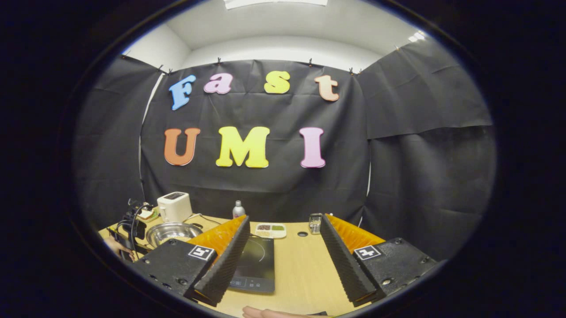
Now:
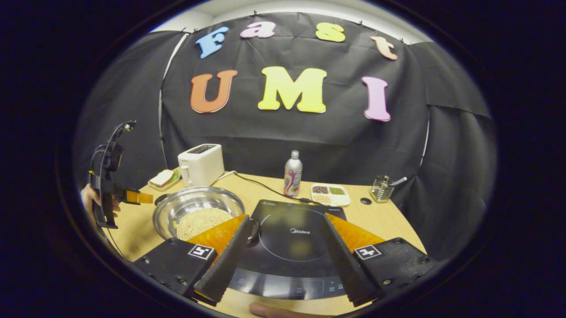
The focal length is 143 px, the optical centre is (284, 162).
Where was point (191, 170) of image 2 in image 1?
[167, 210]
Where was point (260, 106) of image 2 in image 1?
[217, 163]
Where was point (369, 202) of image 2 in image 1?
[306, 234]
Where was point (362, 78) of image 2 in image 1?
[300, 130]
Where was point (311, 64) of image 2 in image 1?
[258, 122]
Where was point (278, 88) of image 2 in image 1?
[231, 148]
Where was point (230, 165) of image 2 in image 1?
[196, 209]
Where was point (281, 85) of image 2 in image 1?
[233, 144]
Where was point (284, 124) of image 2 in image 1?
[236, 178]
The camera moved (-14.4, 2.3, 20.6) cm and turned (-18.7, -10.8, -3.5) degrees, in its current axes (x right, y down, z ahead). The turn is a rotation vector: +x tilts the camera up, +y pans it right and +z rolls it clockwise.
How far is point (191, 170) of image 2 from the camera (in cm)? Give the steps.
Same point in image 1: (167, 210)
Lens distortion: too large to triangulate
Depth by eye ~ 47.0 cm
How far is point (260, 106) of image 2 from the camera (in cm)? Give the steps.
Same point in image 1: (217, 163)
Lens distortion: too large to triangulate
Depth by eye ~ 71.0 cm
